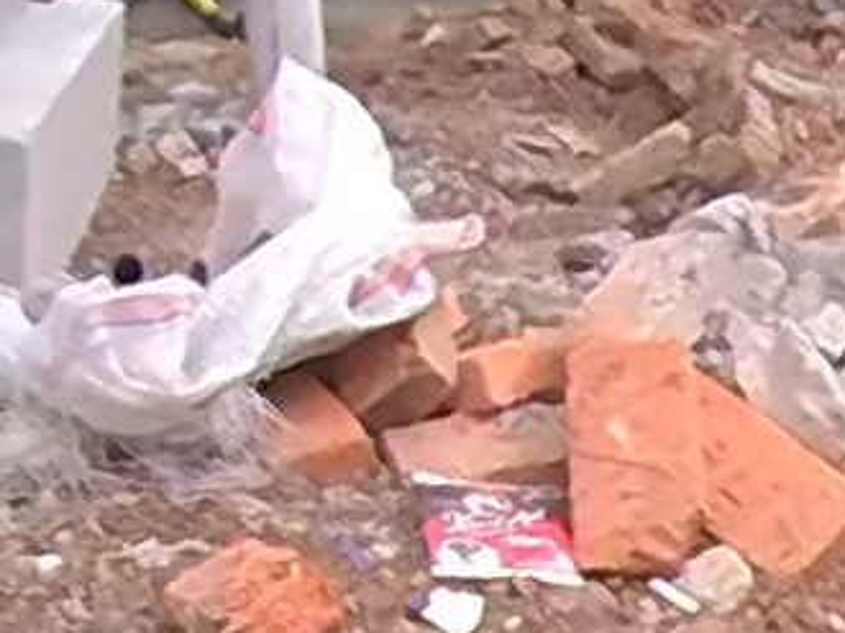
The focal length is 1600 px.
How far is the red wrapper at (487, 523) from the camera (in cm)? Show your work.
Endpoints: (412, 476), (582, 583)
Physical span: about 12.4 cm
Span in pixels = sqrt((582 - 412)^2 + (583 - 476)^2) = 201 px
Distance from the camera = focal length * physical span / span in pixels = 1600 * 12.4 / 201 = 98.7 cm
